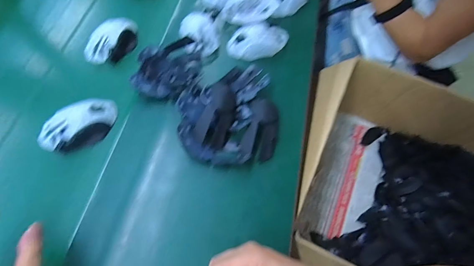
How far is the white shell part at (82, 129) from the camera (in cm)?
42.8
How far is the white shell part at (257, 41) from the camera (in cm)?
51.5
